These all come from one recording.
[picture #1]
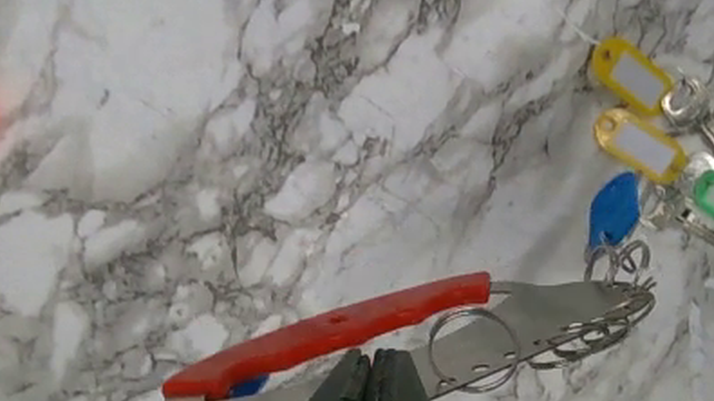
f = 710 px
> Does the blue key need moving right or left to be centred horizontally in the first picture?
Left
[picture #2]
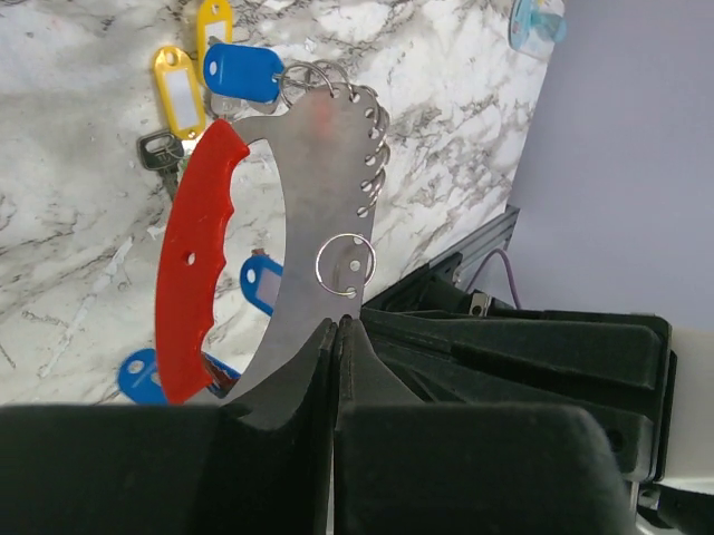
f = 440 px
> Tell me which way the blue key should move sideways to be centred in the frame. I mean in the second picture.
Right
